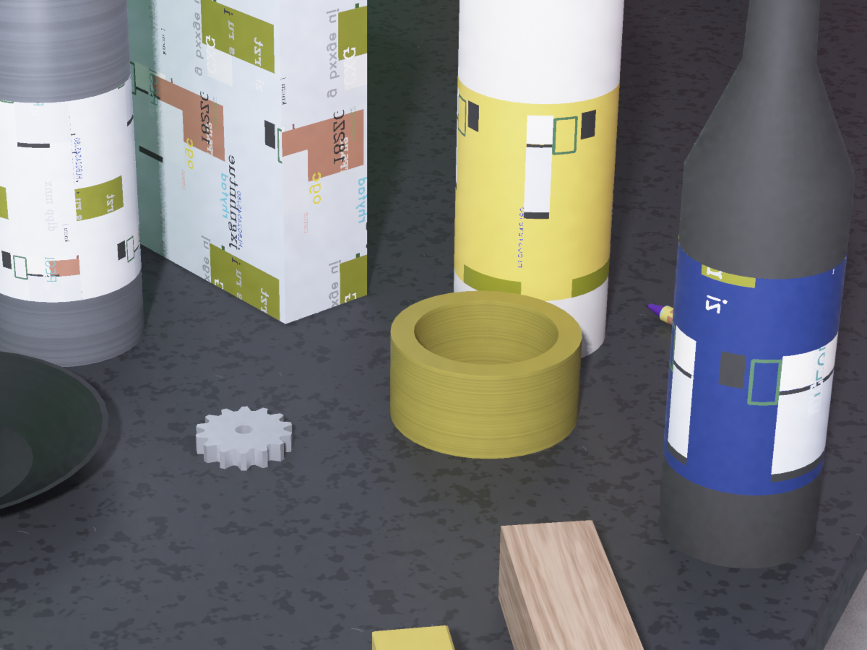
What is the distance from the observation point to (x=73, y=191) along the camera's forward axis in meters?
1.099

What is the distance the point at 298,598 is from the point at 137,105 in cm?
41.7

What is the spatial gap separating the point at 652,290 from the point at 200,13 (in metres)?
0.316

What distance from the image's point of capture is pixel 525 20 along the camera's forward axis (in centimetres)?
106.5

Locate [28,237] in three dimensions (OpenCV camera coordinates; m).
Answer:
(-0.218, -0.047, 1.109)

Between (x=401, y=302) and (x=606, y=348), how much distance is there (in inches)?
5.15

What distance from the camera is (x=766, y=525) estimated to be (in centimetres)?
96.0

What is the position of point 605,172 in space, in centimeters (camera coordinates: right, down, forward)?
(9.4, -8.3, 112.3)

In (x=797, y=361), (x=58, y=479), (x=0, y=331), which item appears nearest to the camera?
(x=797, y=361)

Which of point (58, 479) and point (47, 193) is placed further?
point (47, 193)

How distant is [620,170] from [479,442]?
0.413 meters

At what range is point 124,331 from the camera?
1.155 m

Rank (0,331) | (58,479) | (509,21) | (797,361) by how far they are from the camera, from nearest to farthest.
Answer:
(797,361) < (58,479) < (509,21) < (0,331)

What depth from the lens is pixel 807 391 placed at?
935 mm

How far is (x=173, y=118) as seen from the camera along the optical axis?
1221mm

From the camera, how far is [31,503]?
101.3 centimetres

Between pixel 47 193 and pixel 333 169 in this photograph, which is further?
pixel 333 169

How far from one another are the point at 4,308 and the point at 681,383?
399 mm

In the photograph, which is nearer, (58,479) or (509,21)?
(58,479)

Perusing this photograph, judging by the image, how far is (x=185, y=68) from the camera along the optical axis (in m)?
1.197

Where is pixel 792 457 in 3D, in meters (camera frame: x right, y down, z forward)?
(0.165, 0.061, 0.947)

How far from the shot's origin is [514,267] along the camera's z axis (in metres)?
1.127

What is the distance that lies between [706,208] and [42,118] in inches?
14.66
